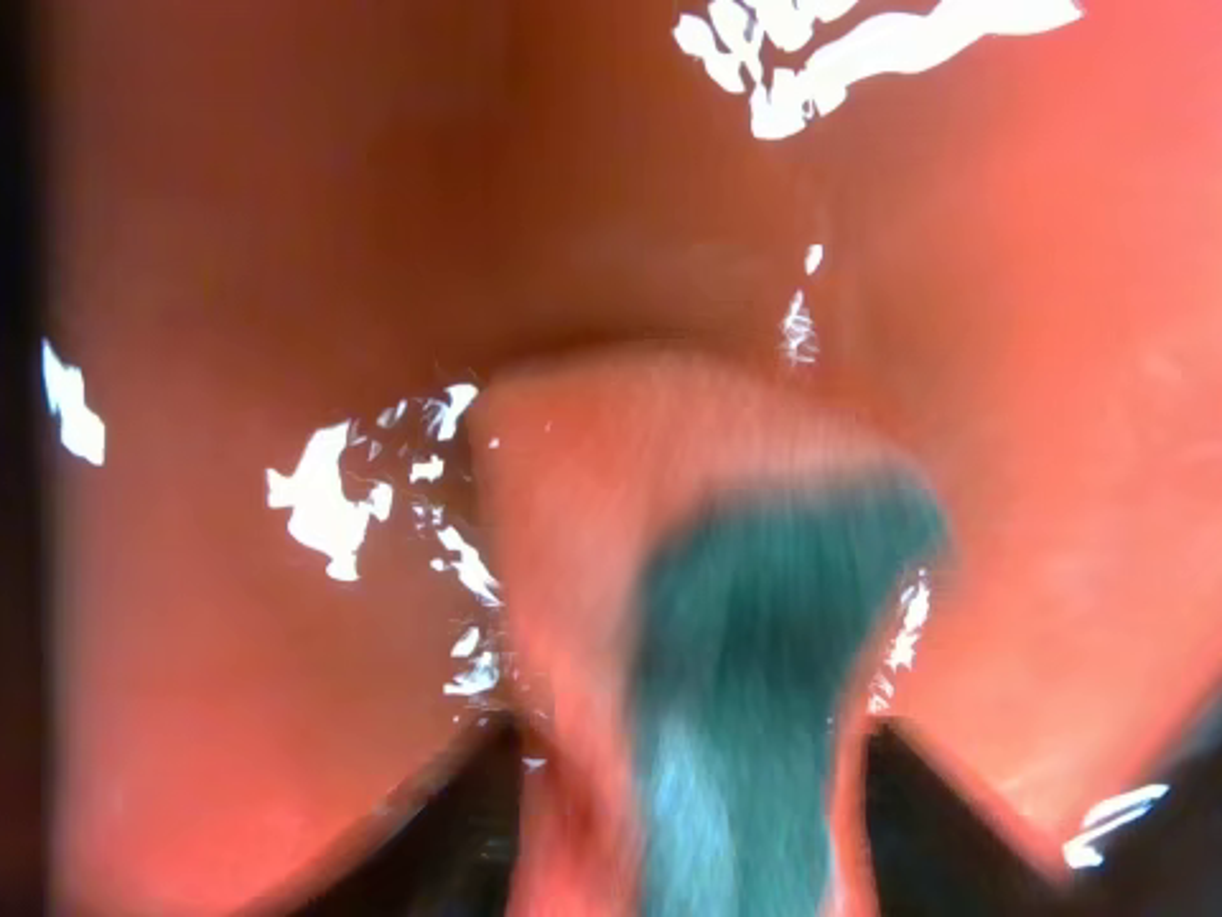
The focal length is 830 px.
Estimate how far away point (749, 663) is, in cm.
8.9
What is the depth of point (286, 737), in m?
0.12
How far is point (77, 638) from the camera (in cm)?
11.0
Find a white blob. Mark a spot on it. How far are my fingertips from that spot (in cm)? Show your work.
Where the fingertips would meet: pixel (688, 754), depth ≈ 9.5 cm
White blob: pixel (62, 378), depth ≈ 9.2 cm
Ahead = object depth - fingertip depth = 9.2 - 9.5 = -0.3 cm
Right of the fingertips ≈ -7.1 cm
Down from the fingertips ≈ -4.3 cm
Straight-line distance = √(ahead² + right² + down²) = √((-0.3)² + (-7.1)² + (-4.3)²) = 8.3 cm
